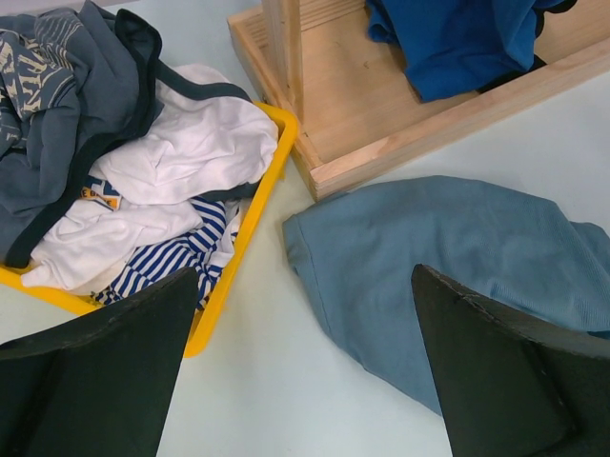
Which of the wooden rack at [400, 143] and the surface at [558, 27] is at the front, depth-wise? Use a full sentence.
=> Of the wooden rack at [400, 143] and the surface at [558, 27], the camera is closer to the wooden rack at [400, 143].
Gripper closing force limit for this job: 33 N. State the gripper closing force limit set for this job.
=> 33 N
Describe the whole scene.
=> Two dark gripper fingers reach over a white surface where a blue-grey piece of fabric lies spread out. On the left, a yellow container holds a pile of dark, white and striped cloth. At the top right, a light wooden frame or box holds a darker blue piece of fabric.
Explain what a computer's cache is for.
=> A cache keeps frequently used data close at hand so the computer can get to it faster.
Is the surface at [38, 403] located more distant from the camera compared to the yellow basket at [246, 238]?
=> no
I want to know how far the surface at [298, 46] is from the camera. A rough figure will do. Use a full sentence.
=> From the lens, the surface at [298, 46] is about 320 millimetres away.
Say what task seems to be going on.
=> Sorting or handling clothes
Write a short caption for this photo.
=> Gripper above clothes on a white table
